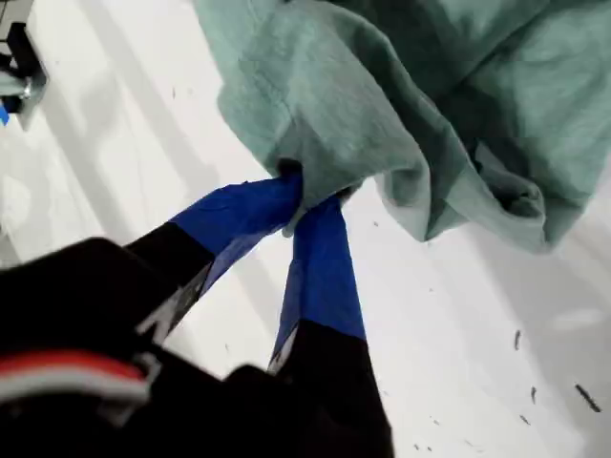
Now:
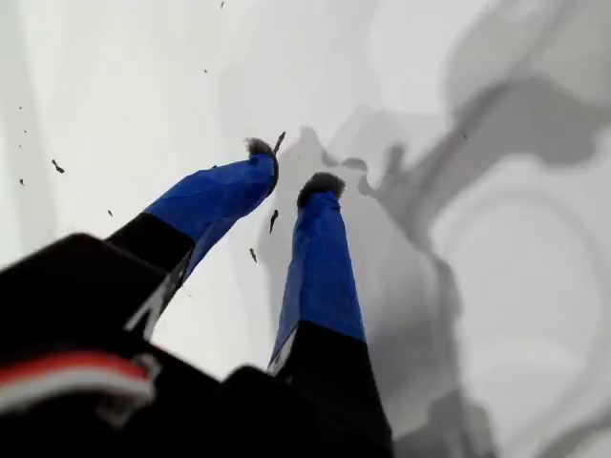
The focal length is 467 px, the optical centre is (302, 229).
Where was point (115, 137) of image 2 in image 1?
[387, 340]
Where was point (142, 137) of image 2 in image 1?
[411, 338]
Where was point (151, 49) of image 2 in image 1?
[406, 282]
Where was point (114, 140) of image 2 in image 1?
[387, 342]
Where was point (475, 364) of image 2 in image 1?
out of view
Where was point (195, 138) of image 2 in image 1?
[458, 336]
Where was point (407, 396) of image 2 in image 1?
out of view
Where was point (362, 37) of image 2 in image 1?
[582, 264]
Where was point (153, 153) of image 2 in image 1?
[423, 348]
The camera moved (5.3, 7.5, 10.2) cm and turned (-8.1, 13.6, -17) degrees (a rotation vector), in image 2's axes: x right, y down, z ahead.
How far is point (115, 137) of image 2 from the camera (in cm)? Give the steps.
In image 1: (387, 340)
Lens distortion: small
Without the rotation = (387, 340) rotated by (8.1, -13.6, 17) degrees = (251, 275)
Shift in y = 275 - 137 = 138 px
Pixels from centre = 275 - 229 = 46 px
Depth = (focal length * move down - pixels from centre * move ahead) / shift = (467 * 7.5 - 46 * 10.2) / 138 = (3502.5 - 469.2) / 138 = 3033.3 / 138 = 22.0 cm
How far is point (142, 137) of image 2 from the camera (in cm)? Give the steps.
In image 1: (411, 338)
Lens distortion: small
Without the rotation = (411, 338) rotated by (8.1, -13.6, 17) degrees = (273, 279)
Shift in y = 279 - 137 = 142 px
Pixels from centre = 279 - 229 = 50 px
Depth = (focal length * move down - pixels from centre * move ahead) / shift = (467 * 7.5 - 50 * 10.2) / 142 = (3502.5 - 510) / 142 = 2992.5 / 142 = 21.1 cm
